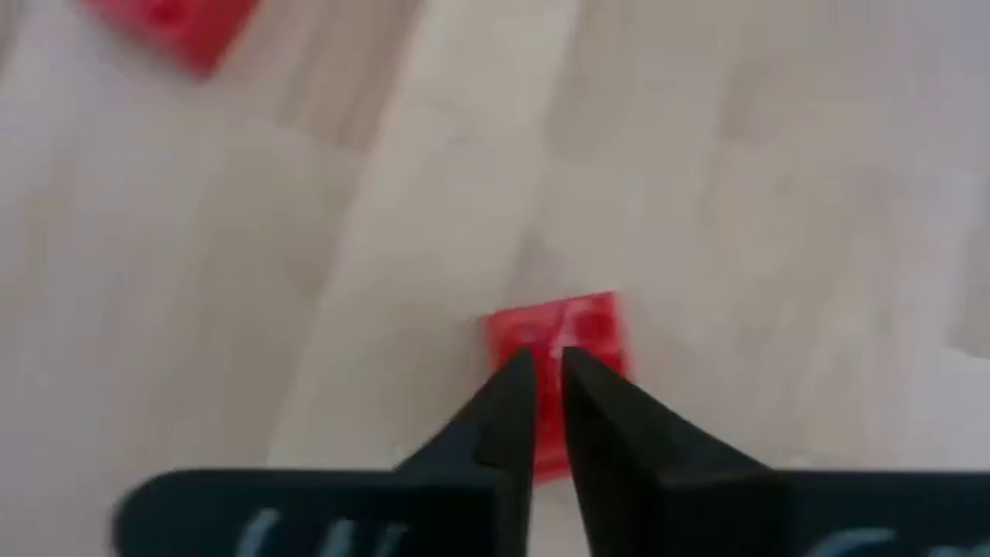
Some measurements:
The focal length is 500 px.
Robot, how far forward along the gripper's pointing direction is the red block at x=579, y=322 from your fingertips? 0.4 inches
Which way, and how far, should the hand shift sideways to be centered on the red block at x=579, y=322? right 0.3 inches
